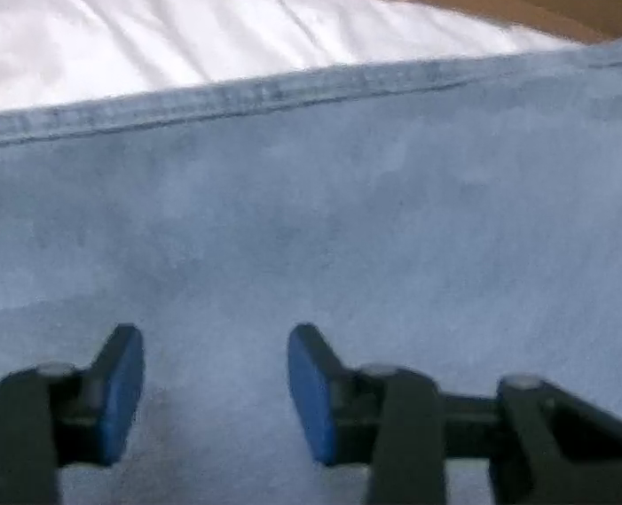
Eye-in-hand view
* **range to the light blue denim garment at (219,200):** 17.7 cm
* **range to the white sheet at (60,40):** 21.0 cm
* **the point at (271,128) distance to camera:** 19.1 cm
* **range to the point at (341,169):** 19.4 cm
